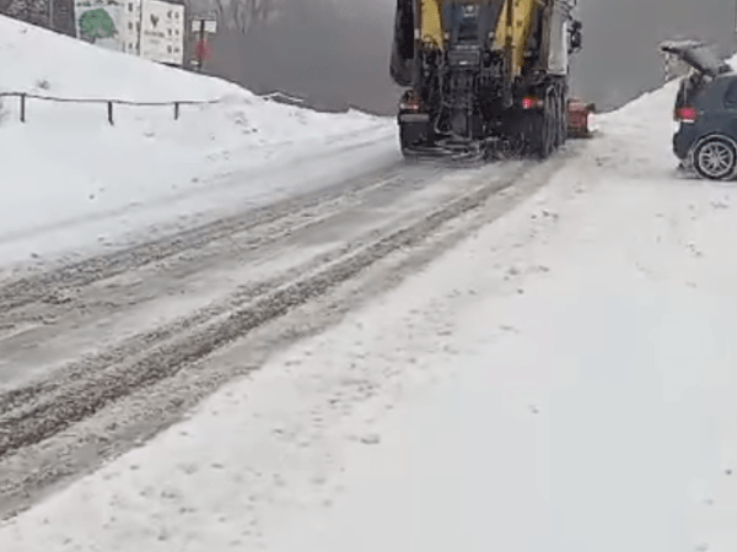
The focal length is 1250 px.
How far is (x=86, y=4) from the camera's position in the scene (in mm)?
28774

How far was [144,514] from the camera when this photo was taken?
4757 millimetres

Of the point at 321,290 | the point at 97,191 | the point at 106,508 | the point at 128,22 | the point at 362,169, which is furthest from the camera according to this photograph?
the point at 128,22

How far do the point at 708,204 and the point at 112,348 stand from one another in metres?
8.40

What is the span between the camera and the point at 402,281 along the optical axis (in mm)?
9169

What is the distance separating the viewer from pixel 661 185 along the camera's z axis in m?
15.8

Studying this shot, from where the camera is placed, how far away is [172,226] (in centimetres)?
1182

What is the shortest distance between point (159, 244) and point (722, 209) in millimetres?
6081

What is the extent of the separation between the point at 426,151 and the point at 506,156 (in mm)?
1324

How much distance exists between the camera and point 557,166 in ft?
61.2

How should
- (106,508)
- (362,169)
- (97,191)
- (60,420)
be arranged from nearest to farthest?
(106,508), (60,420), (97,191), (362,169)

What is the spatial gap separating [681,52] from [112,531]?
18295 millimetres

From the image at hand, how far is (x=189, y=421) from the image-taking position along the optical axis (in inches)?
231

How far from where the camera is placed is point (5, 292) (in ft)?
28.7

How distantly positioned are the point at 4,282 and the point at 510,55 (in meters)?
12.0

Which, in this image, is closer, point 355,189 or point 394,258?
point 394,258

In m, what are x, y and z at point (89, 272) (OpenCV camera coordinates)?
(-2.14, -0.02, 9.51)

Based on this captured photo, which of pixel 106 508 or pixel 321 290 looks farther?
pixel 321 290

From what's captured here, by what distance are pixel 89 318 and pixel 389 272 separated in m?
2.50

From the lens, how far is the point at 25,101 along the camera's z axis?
699 inches

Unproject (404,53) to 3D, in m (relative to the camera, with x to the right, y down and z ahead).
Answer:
(0.58, -3.62, 20.30)

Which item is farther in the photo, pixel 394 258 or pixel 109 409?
pixel 394 258

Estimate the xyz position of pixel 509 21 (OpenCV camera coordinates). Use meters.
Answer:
(2.17, -3.94, 19.41)
